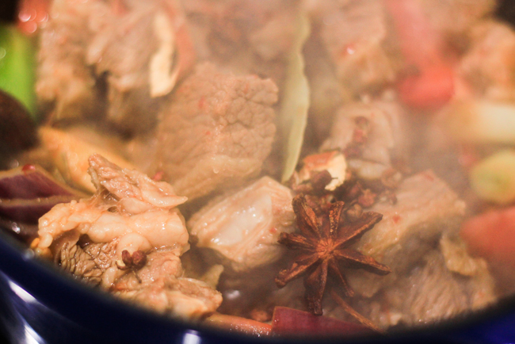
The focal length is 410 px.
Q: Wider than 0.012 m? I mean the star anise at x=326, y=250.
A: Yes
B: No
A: A: Yes
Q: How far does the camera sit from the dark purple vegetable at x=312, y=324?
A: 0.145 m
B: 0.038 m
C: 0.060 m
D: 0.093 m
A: D: 0.093 m
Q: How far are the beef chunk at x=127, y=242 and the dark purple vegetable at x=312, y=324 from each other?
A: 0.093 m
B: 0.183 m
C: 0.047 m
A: C: 0.047 m
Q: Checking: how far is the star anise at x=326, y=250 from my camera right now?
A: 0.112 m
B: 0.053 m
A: A: 0.112 m
